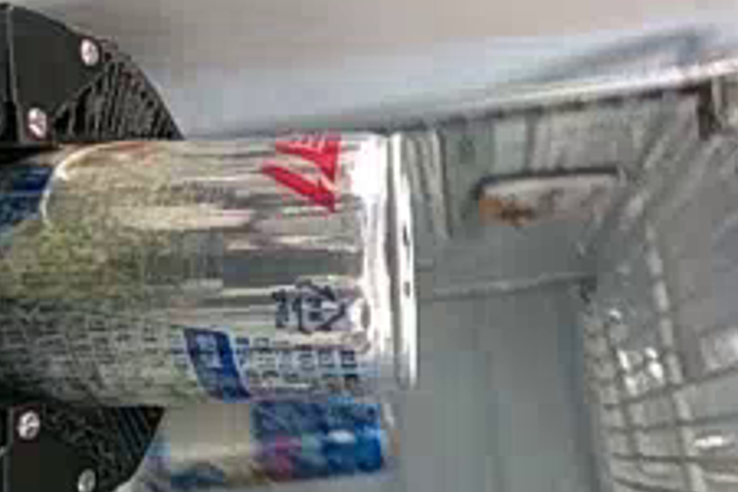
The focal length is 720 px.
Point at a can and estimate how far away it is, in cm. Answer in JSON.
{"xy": [129, 273], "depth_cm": 12.8}
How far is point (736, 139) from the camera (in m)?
0.234
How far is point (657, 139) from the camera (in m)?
0.292
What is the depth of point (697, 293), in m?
0.294
